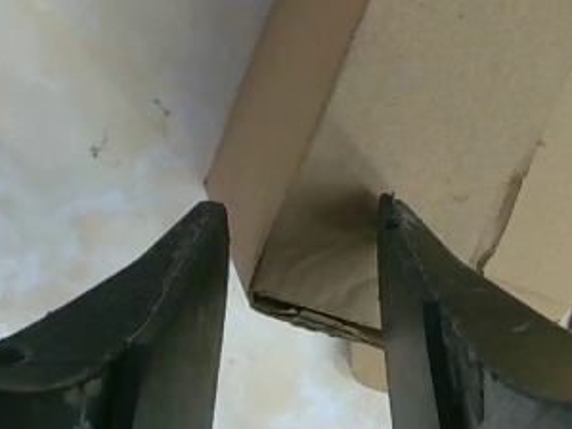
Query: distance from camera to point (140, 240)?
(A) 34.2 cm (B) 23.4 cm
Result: B
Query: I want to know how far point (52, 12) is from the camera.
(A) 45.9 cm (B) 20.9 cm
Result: B
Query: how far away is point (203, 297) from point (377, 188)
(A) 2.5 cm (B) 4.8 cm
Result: B
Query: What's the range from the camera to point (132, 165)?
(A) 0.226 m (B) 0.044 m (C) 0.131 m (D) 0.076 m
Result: A
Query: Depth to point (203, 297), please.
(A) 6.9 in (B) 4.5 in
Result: B
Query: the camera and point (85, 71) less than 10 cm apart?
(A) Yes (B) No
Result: B
